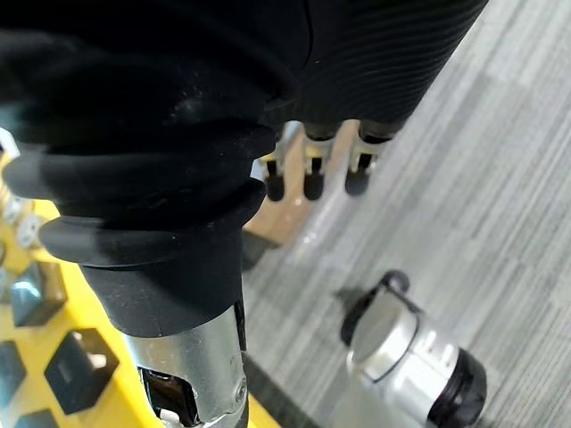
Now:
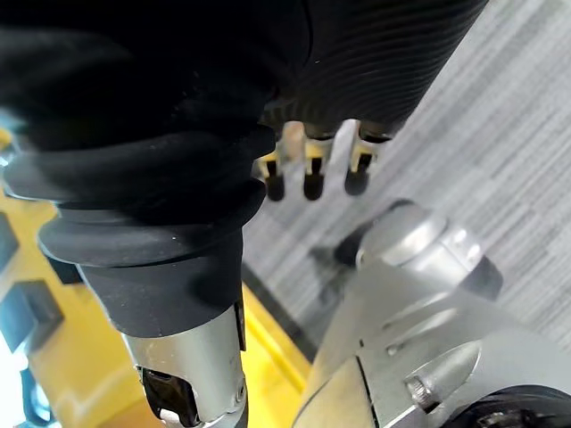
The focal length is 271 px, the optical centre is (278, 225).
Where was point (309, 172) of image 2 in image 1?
on the gripper
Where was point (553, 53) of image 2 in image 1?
[498, 119]
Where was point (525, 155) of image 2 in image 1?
[499, 212]
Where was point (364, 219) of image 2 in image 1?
[361, 294]
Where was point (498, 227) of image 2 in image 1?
[494, 286]
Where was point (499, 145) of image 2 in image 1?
[470, 207]
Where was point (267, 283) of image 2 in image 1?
[276, 375]
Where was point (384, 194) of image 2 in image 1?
[374, 267]
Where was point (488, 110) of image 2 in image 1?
[451, 177]
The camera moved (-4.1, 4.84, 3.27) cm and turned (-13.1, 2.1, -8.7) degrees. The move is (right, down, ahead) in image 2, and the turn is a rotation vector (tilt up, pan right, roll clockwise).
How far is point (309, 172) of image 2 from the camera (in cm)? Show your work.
Match in image 1: it moves with the camera, so can't triangulate
Depth ≈ 17.8 cm
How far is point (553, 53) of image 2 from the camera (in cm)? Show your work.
Match in image 1: (498, 119)
Lens distortion: too large to triangulate
Depth ≈ 50.6 cm
